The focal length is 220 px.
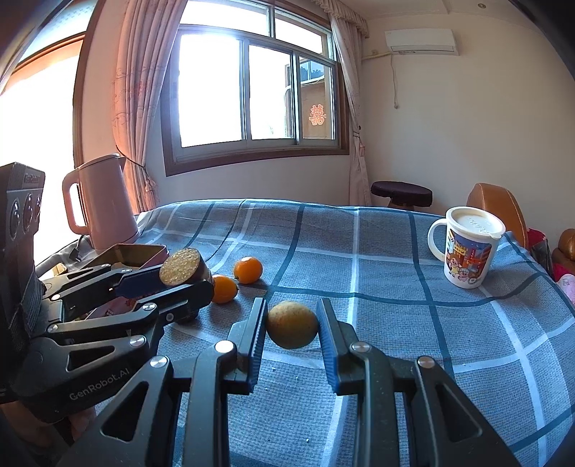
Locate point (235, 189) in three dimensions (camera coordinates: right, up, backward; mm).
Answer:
(-373, 391, -1438)

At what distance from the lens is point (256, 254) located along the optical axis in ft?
1.185

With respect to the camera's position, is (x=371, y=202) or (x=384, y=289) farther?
(x=371, y=202)

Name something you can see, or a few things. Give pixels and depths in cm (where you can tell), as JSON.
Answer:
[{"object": "pink kettle", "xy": [101, 205]}, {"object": "tin box", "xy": [126, 252], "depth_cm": 33.4}, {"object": "cloth", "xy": [395, 323], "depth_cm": 21.2}, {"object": "mug", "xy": [469, 248], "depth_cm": 21.9}, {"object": "round fruit", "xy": [292, 324], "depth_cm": 10.2}]

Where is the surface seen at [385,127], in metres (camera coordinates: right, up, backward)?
(1.061, 1.329, -2.027)

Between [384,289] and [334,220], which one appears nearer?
[384,289]

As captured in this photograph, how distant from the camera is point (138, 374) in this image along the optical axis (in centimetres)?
5.5

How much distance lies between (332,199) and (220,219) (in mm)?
1921

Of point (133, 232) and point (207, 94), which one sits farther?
point (207, 94)

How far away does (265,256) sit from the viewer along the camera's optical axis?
0.357 meters

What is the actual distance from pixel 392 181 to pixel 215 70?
6.280 ft

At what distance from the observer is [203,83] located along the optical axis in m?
1.082

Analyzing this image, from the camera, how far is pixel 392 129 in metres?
1.985

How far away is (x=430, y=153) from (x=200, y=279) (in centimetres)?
244.5

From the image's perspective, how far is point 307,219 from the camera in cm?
40.2

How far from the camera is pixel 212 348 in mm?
76

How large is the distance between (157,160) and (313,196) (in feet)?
4.552

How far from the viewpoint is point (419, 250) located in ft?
1.069
